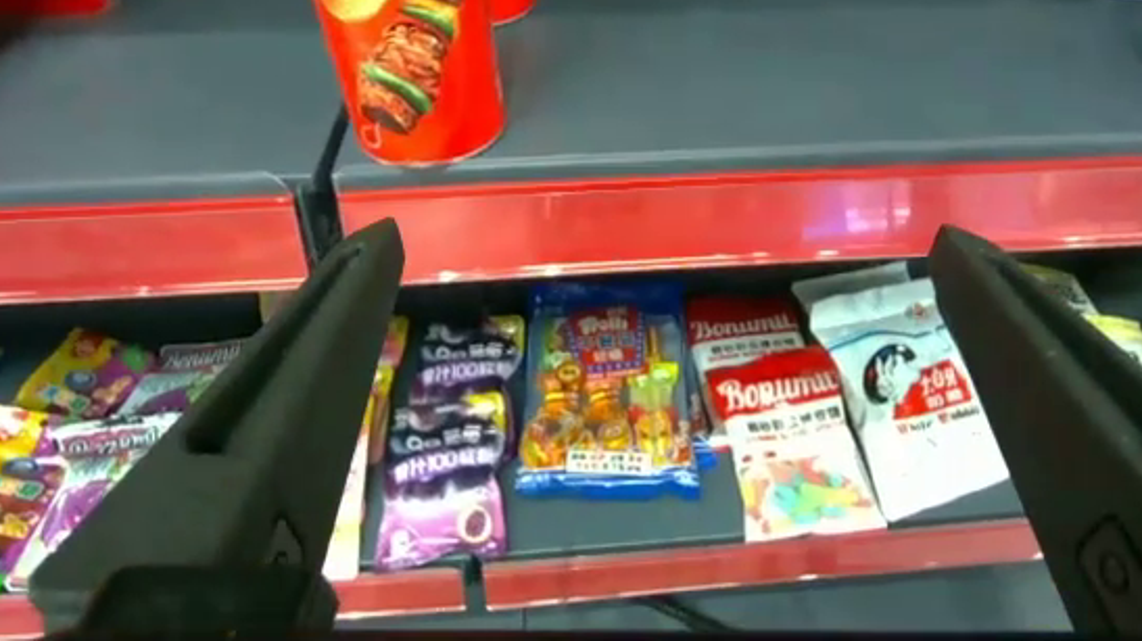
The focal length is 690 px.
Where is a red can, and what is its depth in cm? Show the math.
Position in the image: (401, 15)
Edges: (324, 33), (486, 5)
Apparent span = sqrt((486 - 324)^2 + (33 - 5)^2) = 164 px
Physical span ≈ 6.0 cm
Depth = focal length * physical span / apparent span = 690 * 6.0 / 164 = 25.2 cm
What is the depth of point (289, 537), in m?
0.081
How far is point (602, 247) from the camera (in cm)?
28.7
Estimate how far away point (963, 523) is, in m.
0.605
